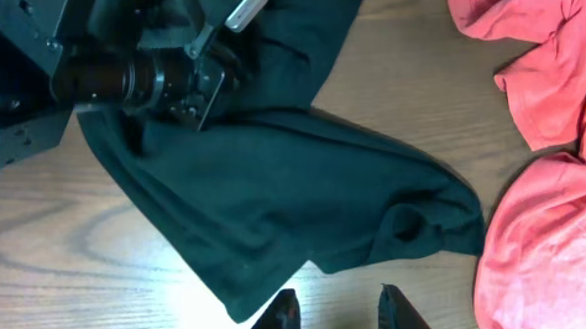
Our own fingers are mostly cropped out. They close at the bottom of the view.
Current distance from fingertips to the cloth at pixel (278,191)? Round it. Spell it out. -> thirteen inches
